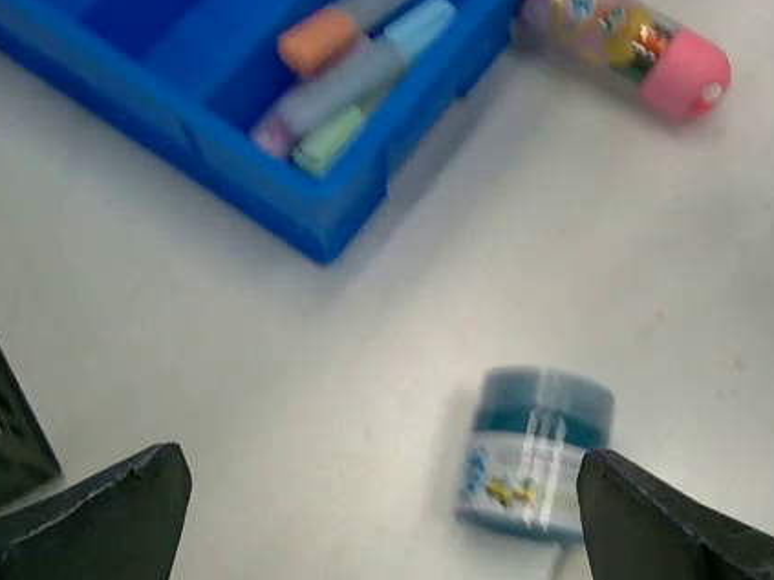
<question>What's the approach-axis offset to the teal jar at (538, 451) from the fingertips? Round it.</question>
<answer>Approx. 0.09 metres.</answer>
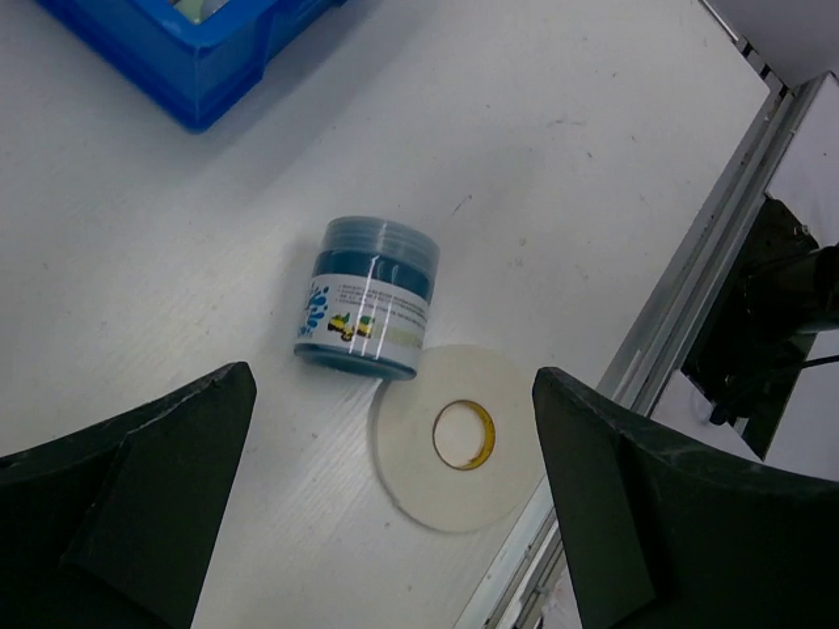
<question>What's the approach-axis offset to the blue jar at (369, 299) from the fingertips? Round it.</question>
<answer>Approx. 0.08 metres.</answer>
